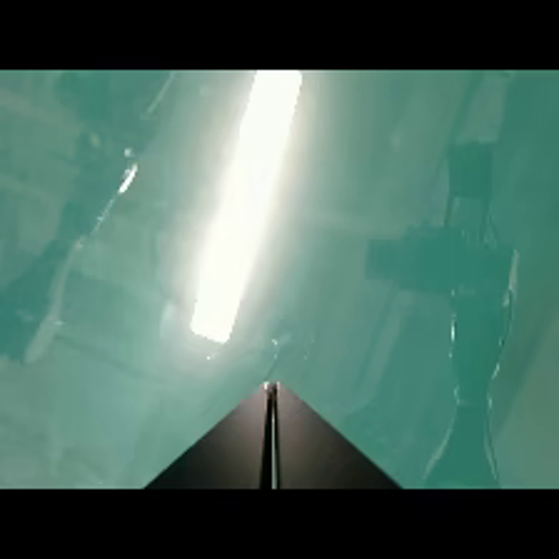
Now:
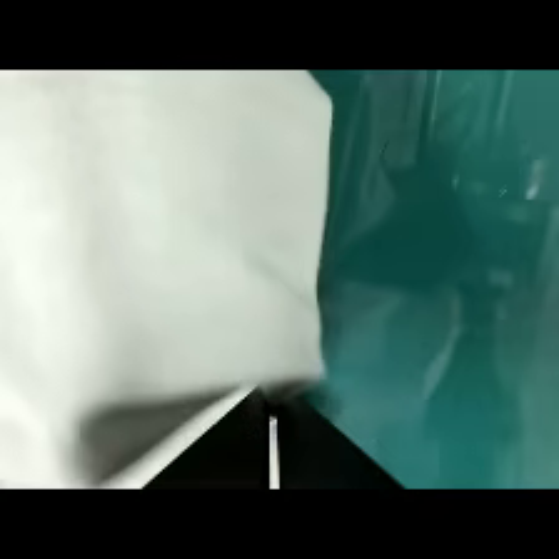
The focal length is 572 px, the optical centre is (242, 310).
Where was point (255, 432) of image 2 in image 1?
on the gripper
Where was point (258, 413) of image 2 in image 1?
on the gripper
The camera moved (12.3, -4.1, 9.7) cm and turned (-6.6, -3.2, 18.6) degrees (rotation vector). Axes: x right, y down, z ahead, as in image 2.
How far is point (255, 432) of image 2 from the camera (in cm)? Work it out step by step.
Same point in image 1: it moves with the camera, so can't triangulate
Estimated depth ~ 13.2 cm
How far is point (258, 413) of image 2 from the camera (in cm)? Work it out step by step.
Same point in image 1: it moves with the camera, so can't triangulate
Estimated depth ~ 14.3 cm
